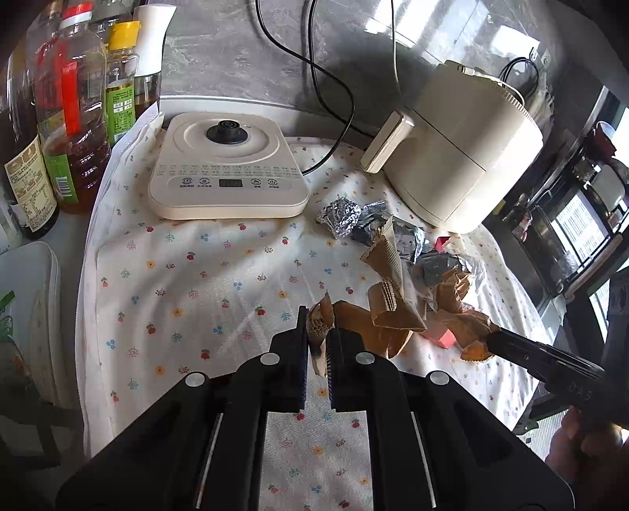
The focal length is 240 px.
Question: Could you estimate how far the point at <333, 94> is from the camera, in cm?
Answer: 36.8

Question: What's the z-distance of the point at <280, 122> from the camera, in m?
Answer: 0.376

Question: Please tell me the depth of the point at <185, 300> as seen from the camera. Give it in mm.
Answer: 166

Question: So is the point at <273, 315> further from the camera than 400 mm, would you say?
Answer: no

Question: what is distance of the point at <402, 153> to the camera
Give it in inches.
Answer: 14.0

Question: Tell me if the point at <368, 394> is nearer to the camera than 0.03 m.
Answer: no

